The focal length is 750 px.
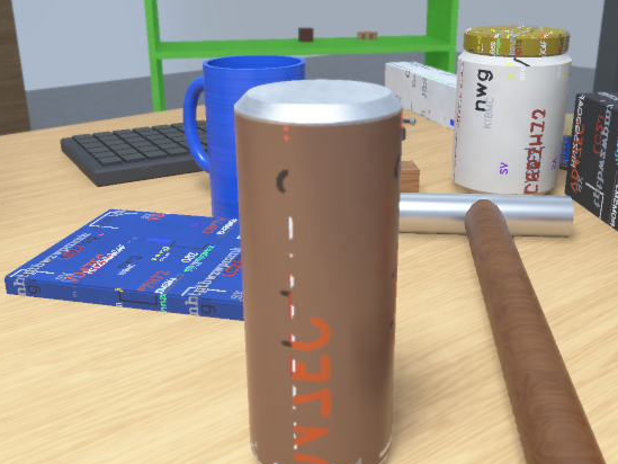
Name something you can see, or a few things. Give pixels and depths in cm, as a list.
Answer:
- hammer (526, 340): 30.5 cm
- can (319, 274): 22.7 cm
- jar (510, 109): 52.8 cm
- book (142, 265): 42.1 cm

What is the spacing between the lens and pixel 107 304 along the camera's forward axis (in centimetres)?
39.6

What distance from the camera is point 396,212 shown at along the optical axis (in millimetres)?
238

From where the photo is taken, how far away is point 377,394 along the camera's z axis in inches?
9.92

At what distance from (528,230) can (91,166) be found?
345 millimetres

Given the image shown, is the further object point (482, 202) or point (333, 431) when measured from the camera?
point (482, 202)

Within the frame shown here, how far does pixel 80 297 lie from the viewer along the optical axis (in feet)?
1.310

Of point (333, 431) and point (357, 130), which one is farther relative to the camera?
point (333, 431)

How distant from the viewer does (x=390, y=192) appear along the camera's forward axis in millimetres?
230

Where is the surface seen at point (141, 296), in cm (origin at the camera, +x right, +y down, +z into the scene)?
(-8.8, 3.4, 38.9)

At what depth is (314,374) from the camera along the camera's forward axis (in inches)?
9.43

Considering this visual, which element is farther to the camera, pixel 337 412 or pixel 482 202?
pixel 482 202

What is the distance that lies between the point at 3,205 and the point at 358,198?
41.3 cm

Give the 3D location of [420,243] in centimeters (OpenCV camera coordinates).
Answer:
(7.1, 0.8, 47.5)

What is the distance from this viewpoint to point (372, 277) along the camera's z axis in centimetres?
23.3

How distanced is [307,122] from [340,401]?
0.306ft

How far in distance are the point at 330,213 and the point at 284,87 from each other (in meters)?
0.049

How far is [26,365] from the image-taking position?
34.0cm
